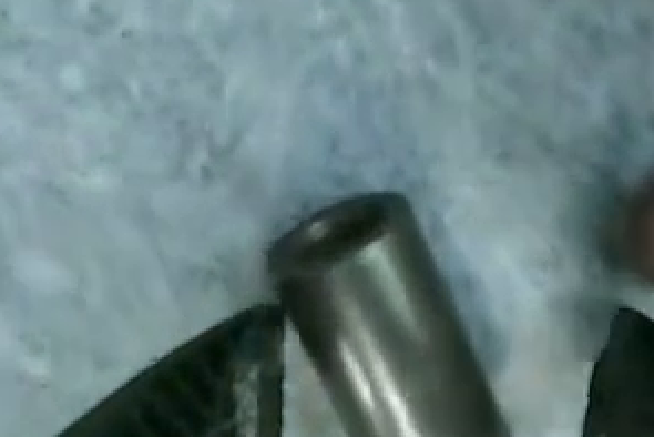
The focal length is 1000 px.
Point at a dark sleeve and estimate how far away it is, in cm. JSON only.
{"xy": [391, 351], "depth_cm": 10.8}
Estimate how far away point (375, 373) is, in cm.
10.9
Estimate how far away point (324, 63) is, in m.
0.112
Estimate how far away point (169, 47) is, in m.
0.111
